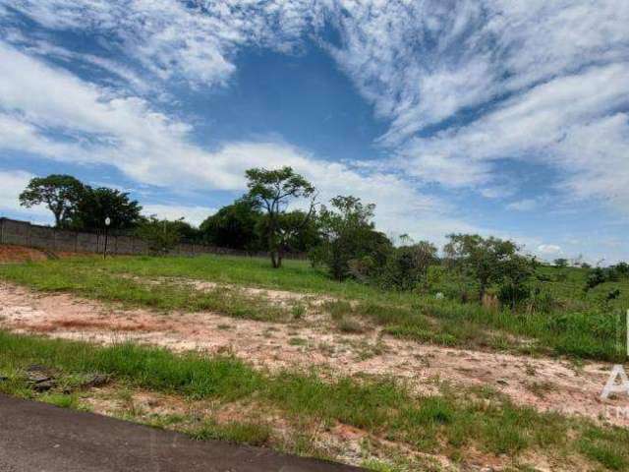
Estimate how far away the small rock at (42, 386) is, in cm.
399.3
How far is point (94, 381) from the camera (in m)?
4.262
